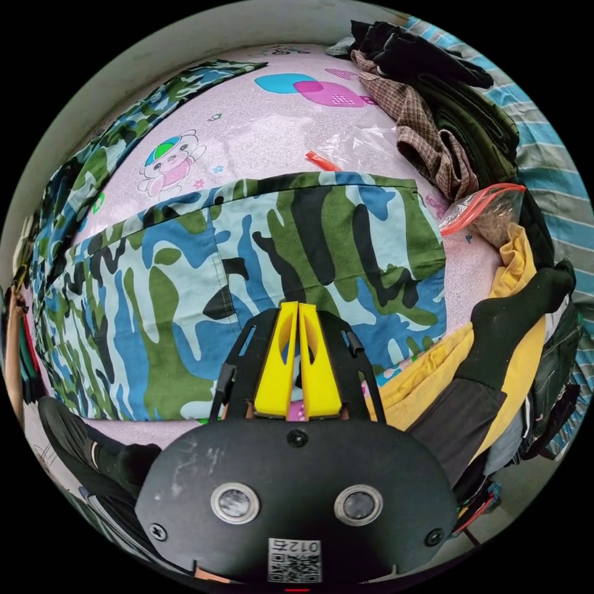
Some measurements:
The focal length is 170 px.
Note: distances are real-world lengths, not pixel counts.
Euclidean the spot at column 232, row 268–the spot at column 378, row 200 ... 22 cm
the spot at column 232, row 268 camera distance ... 20 cm
camera-to-spot at column 205, row 245 distance ... 19 cm
Distance (the spot at column 177, row 319, the spot at column 209, row 322) ... 5 cm
distance from camera to the spot at column 151, row 270 ... 19 cm
depth reading for the spot at column 426, row 335 ... 22 cm
lens-to-spot at column 209, row 322 distance ... 20 cm
the spot at column 177, row 319 distance to camera ... 19 cm
